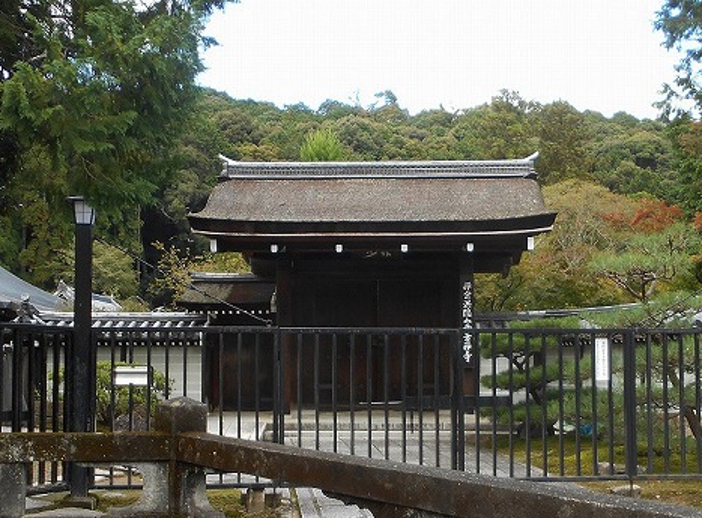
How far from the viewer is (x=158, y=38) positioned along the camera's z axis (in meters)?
6.84

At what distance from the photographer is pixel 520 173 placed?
17.5m

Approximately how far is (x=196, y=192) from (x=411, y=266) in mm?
24517

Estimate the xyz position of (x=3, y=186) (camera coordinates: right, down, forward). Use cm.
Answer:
(-344, -72, 922)

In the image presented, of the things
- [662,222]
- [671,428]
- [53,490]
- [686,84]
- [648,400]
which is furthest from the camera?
[686,84]

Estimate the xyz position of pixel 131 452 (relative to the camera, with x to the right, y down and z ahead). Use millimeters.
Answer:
(-1180, 1046, 4973)

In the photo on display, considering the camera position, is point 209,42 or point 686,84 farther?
point 686,84

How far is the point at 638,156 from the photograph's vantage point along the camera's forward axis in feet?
125

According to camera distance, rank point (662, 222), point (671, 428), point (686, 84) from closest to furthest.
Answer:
1. point (671, 428)
2. point (662, 222)
3. point (686, 84)

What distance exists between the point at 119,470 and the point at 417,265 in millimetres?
9041

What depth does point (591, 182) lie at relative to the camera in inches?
1153

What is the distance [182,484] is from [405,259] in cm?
1159

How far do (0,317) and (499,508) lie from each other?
798 inches

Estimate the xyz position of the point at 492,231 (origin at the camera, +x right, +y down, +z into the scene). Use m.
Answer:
(2.32, -0.44, 14.76)

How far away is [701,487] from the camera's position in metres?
7.79

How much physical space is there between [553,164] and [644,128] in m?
13.1

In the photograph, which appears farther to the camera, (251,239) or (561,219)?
(561,219)

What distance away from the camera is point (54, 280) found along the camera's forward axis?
37166 millimetres

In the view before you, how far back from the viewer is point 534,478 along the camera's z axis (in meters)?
7.60

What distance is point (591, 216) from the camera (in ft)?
76.7

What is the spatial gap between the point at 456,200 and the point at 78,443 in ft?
39.7

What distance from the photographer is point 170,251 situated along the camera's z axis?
34.1 metres

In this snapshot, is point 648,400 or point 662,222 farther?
point 662,222
